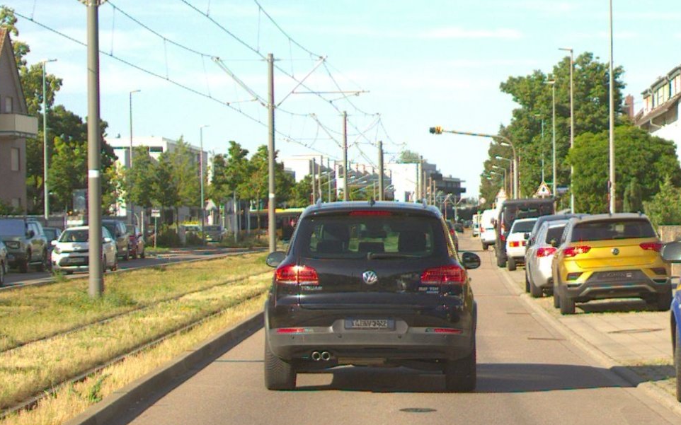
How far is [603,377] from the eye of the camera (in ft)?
74.8

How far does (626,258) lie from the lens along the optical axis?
1482 inches

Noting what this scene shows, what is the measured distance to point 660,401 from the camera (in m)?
19.9

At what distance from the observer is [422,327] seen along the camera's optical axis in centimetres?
1996

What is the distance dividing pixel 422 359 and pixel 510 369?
4.44 m

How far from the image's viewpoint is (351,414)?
18482 mm

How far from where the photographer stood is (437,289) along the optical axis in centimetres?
1997

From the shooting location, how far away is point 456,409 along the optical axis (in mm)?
18776

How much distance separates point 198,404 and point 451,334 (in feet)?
6.95

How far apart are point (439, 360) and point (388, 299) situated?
2.58 feet

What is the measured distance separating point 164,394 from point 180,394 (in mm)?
197

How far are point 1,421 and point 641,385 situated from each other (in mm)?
6166

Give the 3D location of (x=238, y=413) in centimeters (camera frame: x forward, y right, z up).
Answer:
(1858, -78, -153)

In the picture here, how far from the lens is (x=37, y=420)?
1698cm

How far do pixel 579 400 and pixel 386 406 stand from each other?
1.68 metres

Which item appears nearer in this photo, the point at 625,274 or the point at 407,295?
the point at 407,295

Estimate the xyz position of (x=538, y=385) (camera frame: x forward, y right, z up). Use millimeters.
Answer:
(21783, 1781, -1544)

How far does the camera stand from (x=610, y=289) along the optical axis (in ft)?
123

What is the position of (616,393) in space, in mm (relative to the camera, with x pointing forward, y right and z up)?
(20628, 2361, -1535)
